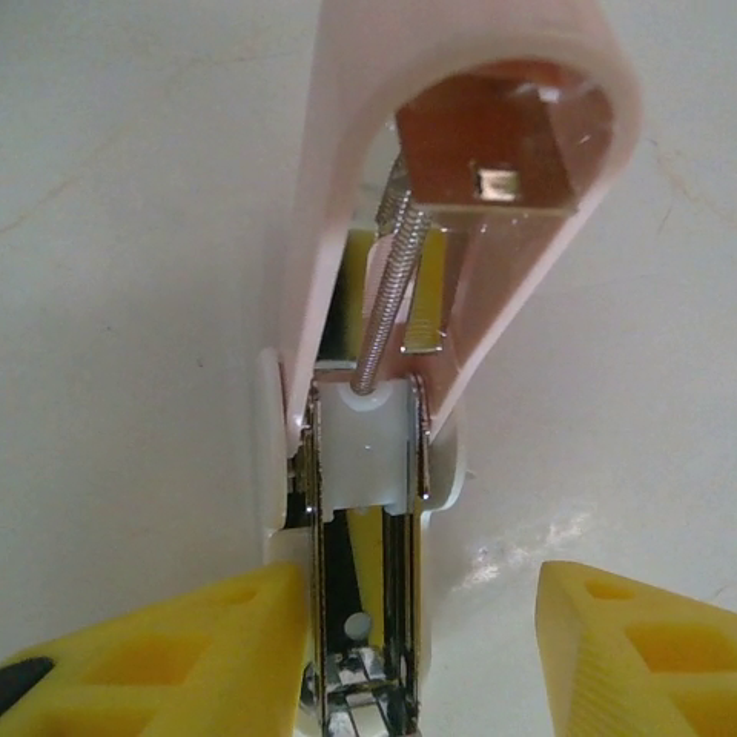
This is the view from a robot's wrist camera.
To point the jaws dead-on at the small pink stapler at (475, 123), how much should they move horizontally and vertically in the gripper frame?

Move 4 millimeters to the right and 68 millimeters up.

